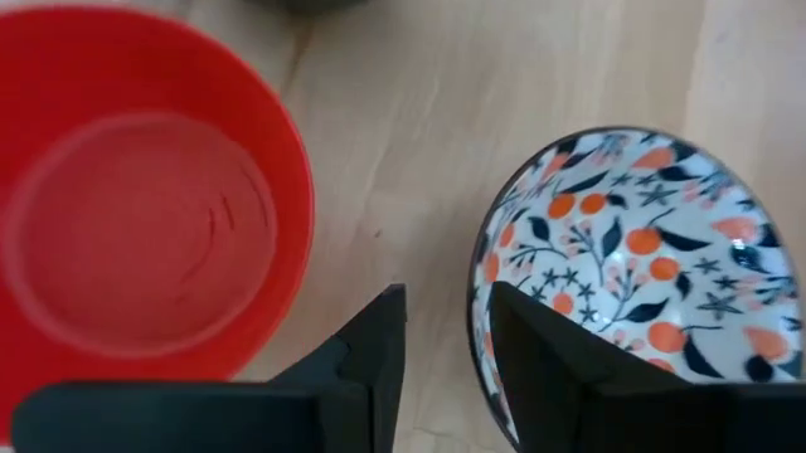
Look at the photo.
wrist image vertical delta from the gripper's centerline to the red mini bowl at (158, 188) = 1.6 centimetres up.
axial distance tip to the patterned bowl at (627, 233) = 6.2 centimetres.
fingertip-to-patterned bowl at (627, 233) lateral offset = 8.1 centimetres to the right.
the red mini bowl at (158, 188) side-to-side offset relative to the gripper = 10.4 centimetres to the left.
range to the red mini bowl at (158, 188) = 15.3 centimetres.
